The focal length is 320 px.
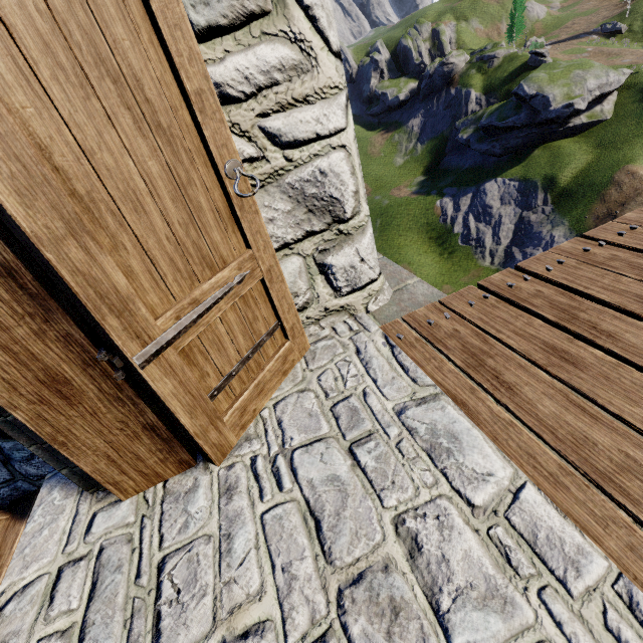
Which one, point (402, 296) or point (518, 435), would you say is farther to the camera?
point (402, 296)

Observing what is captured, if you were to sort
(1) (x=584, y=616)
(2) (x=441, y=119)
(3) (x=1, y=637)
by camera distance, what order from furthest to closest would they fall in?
(2) (x=441, y=119) → (3) (x=1, y=637) → (1) (x=584, y=616)

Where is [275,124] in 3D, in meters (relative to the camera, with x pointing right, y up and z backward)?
(-0.20, 0.88, -1.43)

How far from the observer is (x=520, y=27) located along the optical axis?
182 feet

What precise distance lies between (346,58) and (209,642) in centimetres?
8786

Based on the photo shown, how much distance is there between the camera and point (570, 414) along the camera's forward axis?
1233 mm

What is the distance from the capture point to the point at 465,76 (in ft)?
173

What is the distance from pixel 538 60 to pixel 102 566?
215 feet

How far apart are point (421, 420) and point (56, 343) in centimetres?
138

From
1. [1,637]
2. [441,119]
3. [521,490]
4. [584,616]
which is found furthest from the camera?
[441,119]

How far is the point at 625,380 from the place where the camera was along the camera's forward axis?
4.22 ft

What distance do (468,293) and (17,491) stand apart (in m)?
5.19

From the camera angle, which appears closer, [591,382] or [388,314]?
[591,382]

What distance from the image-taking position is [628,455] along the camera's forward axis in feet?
3.52

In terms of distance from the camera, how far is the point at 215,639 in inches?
38.5

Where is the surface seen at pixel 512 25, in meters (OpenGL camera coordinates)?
(32.69, 50.53, -54.91)

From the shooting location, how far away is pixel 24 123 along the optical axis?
82 cm

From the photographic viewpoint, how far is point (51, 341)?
40.9 inches

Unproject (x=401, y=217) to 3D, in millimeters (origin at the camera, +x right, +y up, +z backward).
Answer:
(11832, 15404, -47625)

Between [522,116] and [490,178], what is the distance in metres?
7.34

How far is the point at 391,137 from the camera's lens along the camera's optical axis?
6172 cm

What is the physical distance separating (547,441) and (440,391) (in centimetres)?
42

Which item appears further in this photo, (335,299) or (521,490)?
(335,299)
